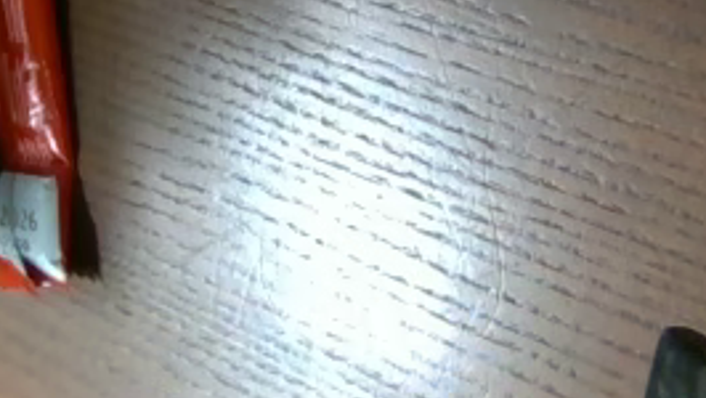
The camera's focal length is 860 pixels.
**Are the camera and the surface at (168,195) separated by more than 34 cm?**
no

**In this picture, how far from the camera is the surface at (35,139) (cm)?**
17.3

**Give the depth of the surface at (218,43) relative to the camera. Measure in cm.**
15.9

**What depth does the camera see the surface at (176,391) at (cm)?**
20.5

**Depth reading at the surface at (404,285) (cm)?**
17.2

